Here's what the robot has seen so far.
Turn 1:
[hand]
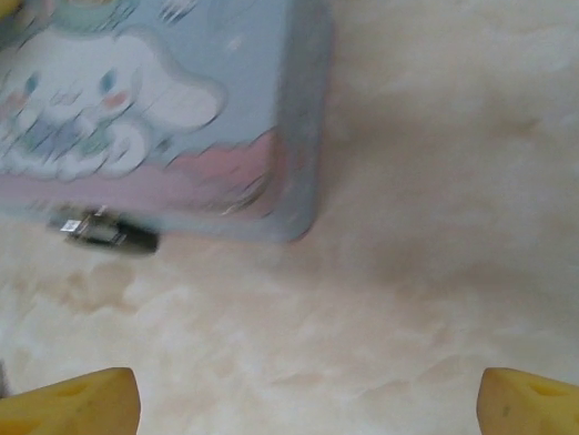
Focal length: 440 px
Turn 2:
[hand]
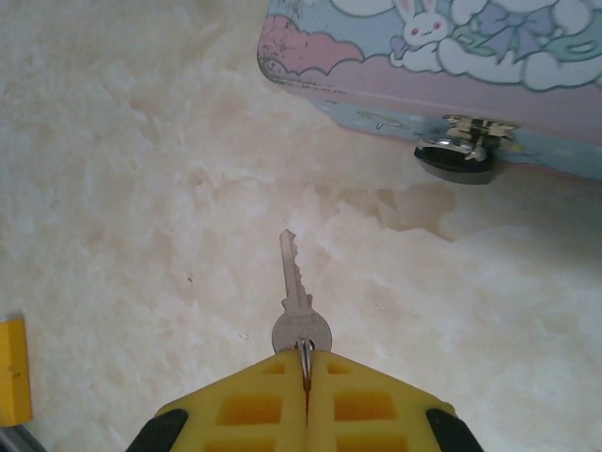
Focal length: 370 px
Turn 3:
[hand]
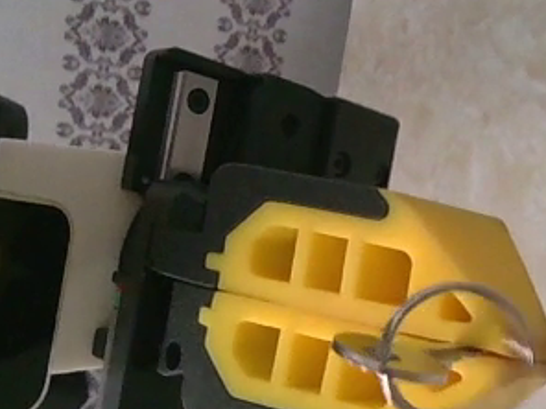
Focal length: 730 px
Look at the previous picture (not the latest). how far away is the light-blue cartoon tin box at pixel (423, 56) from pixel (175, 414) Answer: ~11.8 cm
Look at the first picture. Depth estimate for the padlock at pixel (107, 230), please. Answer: ~19.3 cm
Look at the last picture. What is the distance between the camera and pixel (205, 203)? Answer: ~15.4 cm
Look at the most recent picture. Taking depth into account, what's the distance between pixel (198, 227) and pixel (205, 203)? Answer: ~0.6 cm
